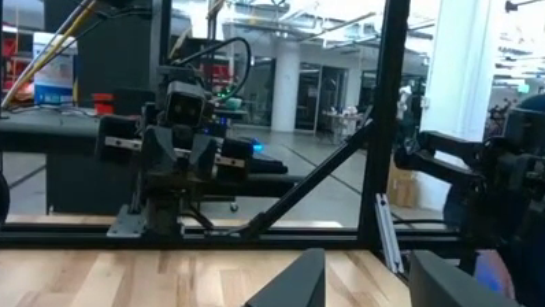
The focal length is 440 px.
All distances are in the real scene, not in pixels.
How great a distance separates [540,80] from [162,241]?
4.773 meters

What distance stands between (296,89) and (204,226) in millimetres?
4439

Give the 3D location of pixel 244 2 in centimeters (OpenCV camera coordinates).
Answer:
(-29.1, -167.5, 516.6)

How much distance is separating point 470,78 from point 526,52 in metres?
1.008

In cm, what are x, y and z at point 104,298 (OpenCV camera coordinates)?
(-20.7, 18.1, 56.7)

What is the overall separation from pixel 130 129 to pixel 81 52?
1.031 metres

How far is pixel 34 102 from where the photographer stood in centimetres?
140.5

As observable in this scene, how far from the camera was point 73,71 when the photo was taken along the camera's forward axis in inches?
57.60

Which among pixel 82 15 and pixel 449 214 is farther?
pixel 82 15

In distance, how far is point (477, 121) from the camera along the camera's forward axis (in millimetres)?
4016

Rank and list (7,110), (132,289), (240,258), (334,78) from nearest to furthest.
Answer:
(132,289)
(240,258)
(7,110)
(334,78)

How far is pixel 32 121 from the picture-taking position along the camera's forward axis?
3.645 ft

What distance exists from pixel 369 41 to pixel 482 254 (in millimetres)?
4577

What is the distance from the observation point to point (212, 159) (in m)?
0.586

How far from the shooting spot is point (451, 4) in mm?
4014

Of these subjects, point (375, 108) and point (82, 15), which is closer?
point (375, 108)

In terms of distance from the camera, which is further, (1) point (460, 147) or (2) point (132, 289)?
(1) point (460, 147)

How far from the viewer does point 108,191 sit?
2.019 meters

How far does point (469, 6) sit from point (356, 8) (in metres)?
1.409

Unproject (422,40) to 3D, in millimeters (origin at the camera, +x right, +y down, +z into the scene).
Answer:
(1492, -1120, 4346)

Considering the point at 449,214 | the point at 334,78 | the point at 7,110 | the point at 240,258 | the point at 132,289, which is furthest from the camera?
the point at 334,78

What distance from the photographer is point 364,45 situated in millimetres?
5127

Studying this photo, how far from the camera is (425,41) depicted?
14.256 ft
